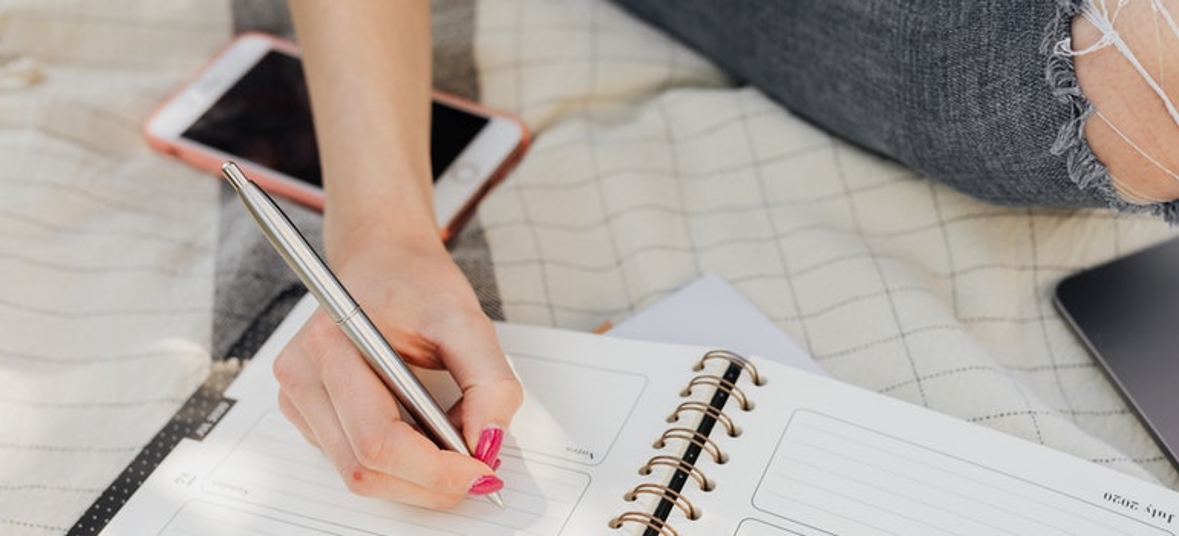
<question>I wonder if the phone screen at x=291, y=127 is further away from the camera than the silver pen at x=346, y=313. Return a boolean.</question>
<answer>True</answer>
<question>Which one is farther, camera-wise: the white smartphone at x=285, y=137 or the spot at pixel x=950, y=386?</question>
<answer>The white smartphone at x=285, y=137</answer>
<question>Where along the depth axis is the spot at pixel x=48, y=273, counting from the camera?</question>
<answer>About 65 cm</answer>
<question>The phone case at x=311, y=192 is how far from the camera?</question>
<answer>About 68 cm</answer>
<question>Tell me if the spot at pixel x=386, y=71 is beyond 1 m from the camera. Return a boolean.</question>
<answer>False</answer>
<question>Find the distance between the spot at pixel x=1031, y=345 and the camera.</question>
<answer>About 62 cm</answer>
